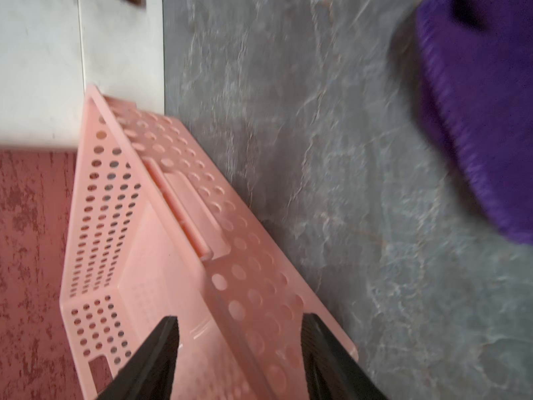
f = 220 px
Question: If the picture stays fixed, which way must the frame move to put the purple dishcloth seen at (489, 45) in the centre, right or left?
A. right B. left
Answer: A.

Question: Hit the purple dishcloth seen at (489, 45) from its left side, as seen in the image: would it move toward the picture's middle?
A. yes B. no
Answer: B.

